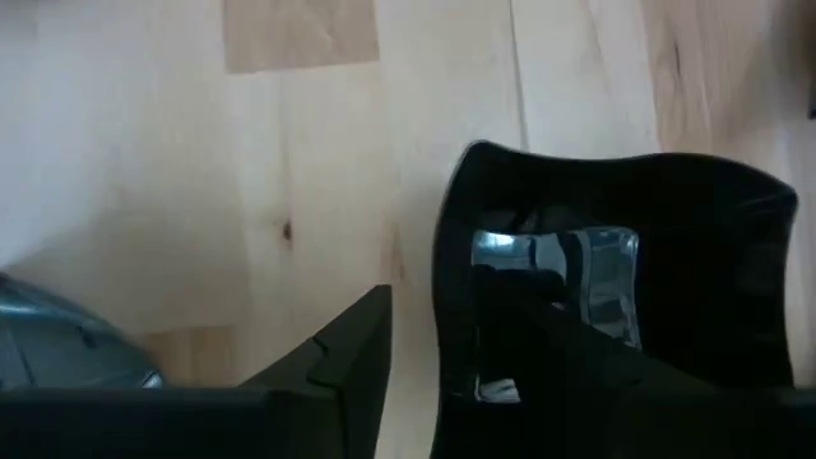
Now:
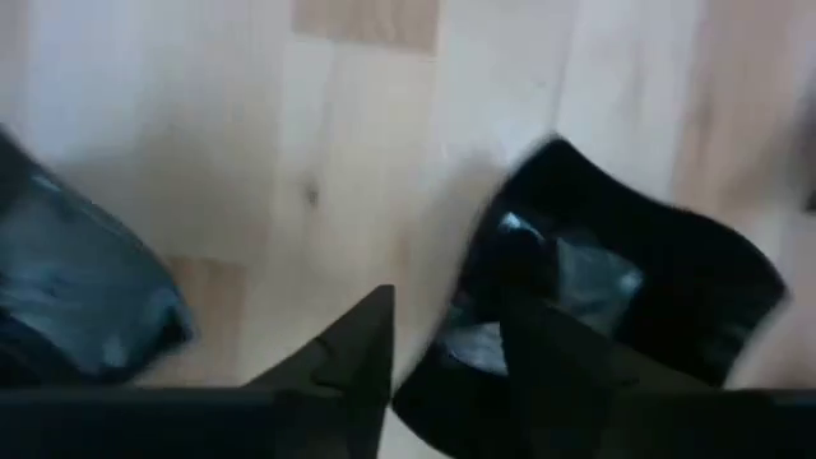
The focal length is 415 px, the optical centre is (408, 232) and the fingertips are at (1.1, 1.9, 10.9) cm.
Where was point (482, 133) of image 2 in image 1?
[450, 127]
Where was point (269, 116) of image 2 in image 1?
[223, 161]
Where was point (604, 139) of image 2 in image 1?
[577, 109]
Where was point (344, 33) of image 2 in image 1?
[282, 59]
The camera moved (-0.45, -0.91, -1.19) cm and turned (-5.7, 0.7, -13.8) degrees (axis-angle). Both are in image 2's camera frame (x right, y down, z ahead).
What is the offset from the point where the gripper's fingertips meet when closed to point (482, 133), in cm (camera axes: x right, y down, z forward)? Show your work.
Same point in image 1: (450, 127)
Lens distortion: small
With the camera's turn undone = (450, 127) rotated by (5.7, -0.7, 13.8) degrees = (476, 95)
Disparity in y = 95 - 133 = -38 px
Pixels from centre = 95 - 232 = -137 px
Depth = (focal length * move down - pixels from centre * move ahead) / disparity = (415 * (-0.91) - (-137) * (-1.19)) / (-38) = (-377.65 - 163.03) / (-38) = -540.68 / (-38) = 14.2 cm
Right of the camera = (x - centre x) * depth / focal length = (482 - 408) * 14.2 / 415 = 2.5 cm
Down from the camera = (y - centre y) * depth / focal length = (133 - 232) * 14.2 / 415 = -3.4 cm
From the fingertips = (right, down, depth) - fingertips = (2.5, -3.4, 14.2) - (1.1, 1.9, 10.9) = (1.4, -5.3, 3.3) cm
Would the fingertips close on that exact spot? no
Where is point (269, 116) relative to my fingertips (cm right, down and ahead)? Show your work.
Same point in image 1: (223, 161)
Lens distortion: small
With the camera's turn undone = (223, 161) rotated by (5.7, -0.7, 13.8) degrees = (240, 73)
Disparity in y = 73 - 116 = -43 px
Pixels from centre = 73 - 232 = -159 px
Depth = (focal length * move down - pixels from centre * move ahead) / disparity = (415 * (-0.91) - (-159) * (-1.19)) / (-43) = (-377.65 - 189.21) / (-43) = -566.86 / (-43) = 13.2 cm
Right of the camera = (x - centre x) * depth / focal length = (269 - 408) * 13.2 / 415 = -4.4 cm
Down from the camera = (y - centre y) * depth / focal length = (116 - 232) * 13.2 / 415 = -3.7 cm
From the fingertips = (right, down, depth) - fingertips = (-4.4, -3.7, 13.2) - (1.1, 1.9, 10.9) = (-5.5, -5.6, 2.3) cm
Would the fingertips close on that exact spot? no
